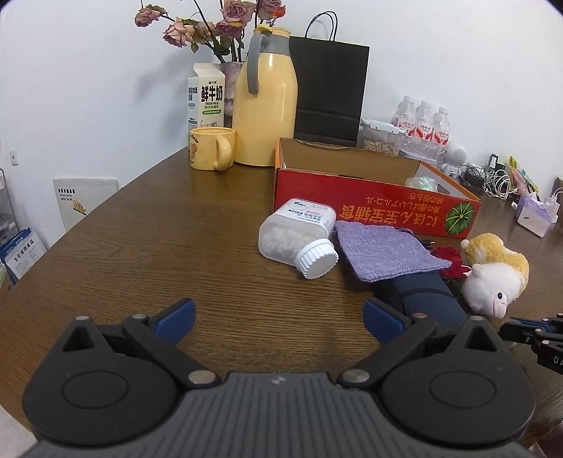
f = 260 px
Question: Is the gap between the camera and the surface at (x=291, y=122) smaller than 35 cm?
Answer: no

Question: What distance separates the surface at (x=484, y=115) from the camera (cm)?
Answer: 64.1

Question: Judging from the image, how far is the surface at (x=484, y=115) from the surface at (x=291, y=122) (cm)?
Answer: 72.2

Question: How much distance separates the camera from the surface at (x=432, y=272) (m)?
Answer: 0.223

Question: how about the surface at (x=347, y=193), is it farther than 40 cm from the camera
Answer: no

